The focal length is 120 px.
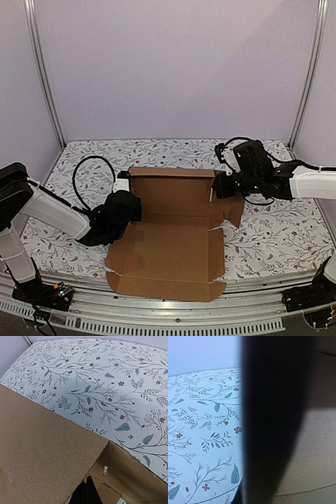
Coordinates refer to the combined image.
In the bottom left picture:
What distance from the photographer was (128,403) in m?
0.272

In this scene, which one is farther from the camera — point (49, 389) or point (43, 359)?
point (43, 359)

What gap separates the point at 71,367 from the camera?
378 millimetres

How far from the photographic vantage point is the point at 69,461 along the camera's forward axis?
0.227ft

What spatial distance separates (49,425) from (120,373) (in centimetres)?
29.8

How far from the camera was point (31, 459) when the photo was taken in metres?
0.070

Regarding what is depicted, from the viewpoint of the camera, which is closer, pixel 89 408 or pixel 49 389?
pixel 89 408

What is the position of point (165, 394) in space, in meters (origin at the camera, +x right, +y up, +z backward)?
(0.211, 0.065, -0.254)

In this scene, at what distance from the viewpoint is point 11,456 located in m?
0.070

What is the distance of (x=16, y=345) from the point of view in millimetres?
555

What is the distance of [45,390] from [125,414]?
0.833 ft

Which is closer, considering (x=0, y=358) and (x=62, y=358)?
(x=62, y=358)

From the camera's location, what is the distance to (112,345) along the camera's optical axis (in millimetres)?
387

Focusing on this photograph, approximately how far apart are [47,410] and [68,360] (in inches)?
14.60

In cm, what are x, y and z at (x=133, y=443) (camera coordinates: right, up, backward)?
(10.4, -4.9, -23.1)

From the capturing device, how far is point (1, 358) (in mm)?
516

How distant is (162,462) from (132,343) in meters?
0.416
